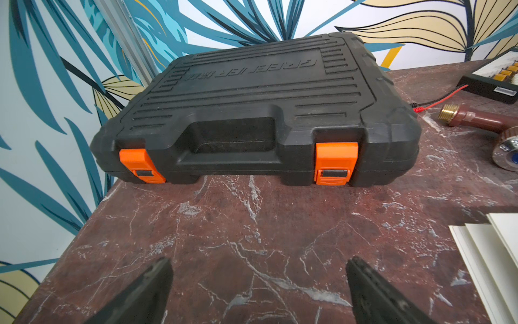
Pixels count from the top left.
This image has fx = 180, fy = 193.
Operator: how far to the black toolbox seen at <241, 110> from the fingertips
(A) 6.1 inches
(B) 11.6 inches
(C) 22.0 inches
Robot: A
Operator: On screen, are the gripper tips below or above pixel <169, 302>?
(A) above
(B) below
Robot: A
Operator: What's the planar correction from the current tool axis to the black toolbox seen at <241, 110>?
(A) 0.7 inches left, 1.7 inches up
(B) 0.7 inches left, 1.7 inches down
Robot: A
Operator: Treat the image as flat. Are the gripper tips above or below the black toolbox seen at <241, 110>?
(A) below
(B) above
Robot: A
